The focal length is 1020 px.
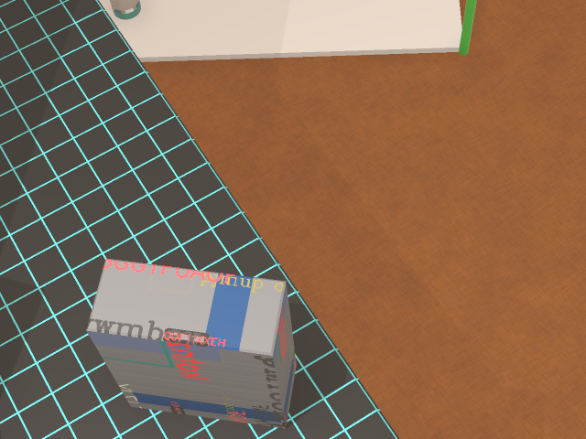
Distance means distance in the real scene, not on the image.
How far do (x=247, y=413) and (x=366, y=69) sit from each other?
4.053 ft

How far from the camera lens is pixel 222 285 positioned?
0.39 meters

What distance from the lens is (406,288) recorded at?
4.725 feet

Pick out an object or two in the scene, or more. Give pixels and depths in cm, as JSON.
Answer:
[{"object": "box", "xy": [196, 341], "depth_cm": 37.5}]

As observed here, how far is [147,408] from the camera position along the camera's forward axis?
457 millimetres

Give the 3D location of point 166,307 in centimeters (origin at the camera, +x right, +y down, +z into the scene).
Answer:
(-4.7, 3.3, 38.2)

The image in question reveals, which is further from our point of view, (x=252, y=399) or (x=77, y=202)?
(x=77, y=202)

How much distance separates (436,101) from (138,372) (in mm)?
1234

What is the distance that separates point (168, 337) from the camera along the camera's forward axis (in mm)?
376

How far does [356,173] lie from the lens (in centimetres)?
153.4

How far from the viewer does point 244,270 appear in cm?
48.9

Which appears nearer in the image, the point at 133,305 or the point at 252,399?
the point at 133,305

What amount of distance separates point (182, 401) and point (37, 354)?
80mm

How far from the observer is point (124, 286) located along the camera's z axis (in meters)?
0.39

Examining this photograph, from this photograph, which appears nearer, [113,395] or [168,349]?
[168,349]

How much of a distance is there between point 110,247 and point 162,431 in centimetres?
9.7

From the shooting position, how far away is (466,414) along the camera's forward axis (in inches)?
53.13

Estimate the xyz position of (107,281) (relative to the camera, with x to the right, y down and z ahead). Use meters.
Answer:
(-0.070, 0.023, 0.388)
